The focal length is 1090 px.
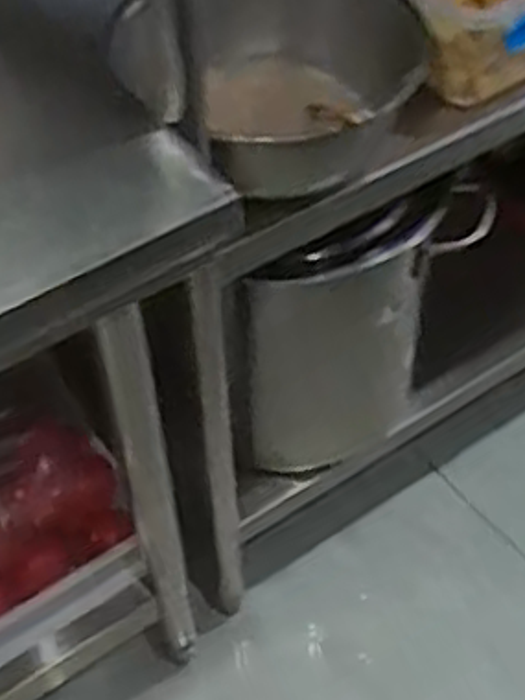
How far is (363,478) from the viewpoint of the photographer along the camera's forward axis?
5.046ft

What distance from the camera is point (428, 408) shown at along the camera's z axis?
144.8 cm

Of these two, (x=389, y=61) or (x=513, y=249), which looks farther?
(x=513, y=249)

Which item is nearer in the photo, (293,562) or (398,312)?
(398,312)

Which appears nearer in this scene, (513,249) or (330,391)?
(330,391)

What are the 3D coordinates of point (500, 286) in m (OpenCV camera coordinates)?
(0.388, -0.103, 1.767)

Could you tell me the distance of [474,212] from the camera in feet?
3.74

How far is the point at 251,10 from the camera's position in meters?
1.05

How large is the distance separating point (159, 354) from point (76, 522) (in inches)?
10.18

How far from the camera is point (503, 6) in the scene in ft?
3.45

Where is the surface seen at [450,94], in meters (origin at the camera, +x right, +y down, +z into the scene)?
(0.185, -0.251, 1.077)

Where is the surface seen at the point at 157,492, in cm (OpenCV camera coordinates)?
(-11.5, 15.8, 119.4)

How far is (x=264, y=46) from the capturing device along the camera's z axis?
3.459 ft

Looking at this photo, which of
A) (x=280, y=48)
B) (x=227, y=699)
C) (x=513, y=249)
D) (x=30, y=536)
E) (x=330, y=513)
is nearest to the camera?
(x=280, y=48)

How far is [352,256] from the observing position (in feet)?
3.66

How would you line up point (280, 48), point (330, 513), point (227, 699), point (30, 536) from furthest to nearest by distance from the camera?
point (330, 513), point (227, 699), point (30, 536), point (280, 48)

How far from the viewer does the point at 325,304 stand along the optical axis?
115.6cm

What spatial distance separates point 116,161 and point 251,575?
0.85 meters

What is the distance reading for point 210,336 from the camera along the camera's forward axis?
1028 millimetres

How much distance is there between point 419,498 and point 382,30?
0.68m

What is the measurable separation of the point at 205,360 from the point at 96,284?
34.7cm

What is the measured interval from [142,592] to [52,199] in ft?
2.06

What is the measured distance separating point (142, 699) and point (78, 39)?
0.81 metres
